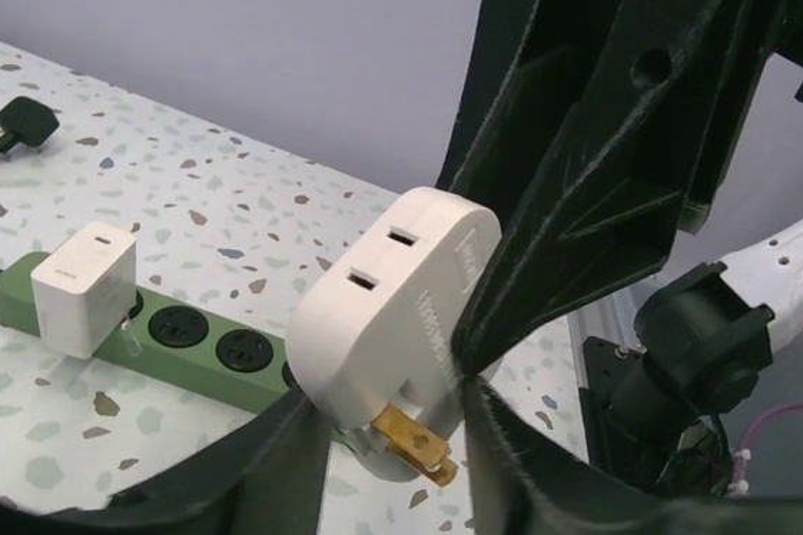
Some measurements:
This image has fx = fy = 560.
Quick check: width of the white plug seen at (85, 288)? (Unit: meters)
About 0.075m, judging by the image.
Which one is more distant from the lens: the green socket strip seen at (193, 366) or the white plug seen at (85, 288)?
I think the green socket strip.
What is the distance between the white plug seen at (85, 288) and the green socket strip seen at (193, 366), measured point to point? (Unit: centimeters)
That's roughly 8.4cm.
